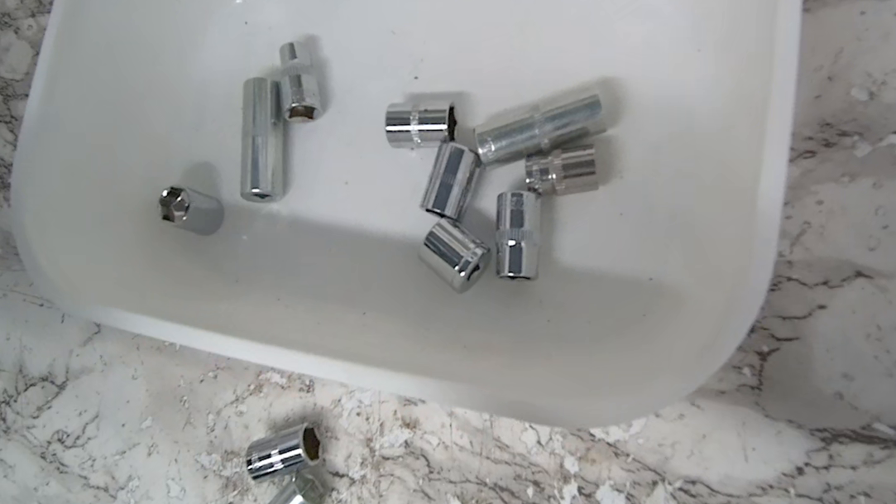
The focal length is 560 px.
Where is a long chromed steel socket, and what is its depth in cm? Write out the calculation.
Pixel: (542, 125)
Edge pixels: (477, 146), (602, 109)
Apparent size = sqrt((602 - 477)^2 + (146 - 109)^2) = 130 px
Physical size ≈ 4.7 cm
Distance from the camera = focal length * physical size / apparent size = 560 * 4.7 / 130 = 20.2 cm
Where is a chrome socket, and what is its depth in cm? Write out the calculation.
Pixel: (453, 252)
Edge pixels: (427, 234), (478, 273)
Apparent size = sqrt((478 - 427)^2 + (273 - 234)^2) = 64 px
Physical size ≈ 2.3 cm
Distance from the camera = focal length * physical size / apparent size = 560 * 2.3 / 64 = 20.1 cm
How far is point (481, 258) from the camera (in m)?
0.205
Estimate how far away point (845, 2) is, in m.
0.198
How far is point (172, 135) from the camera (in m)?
0.254
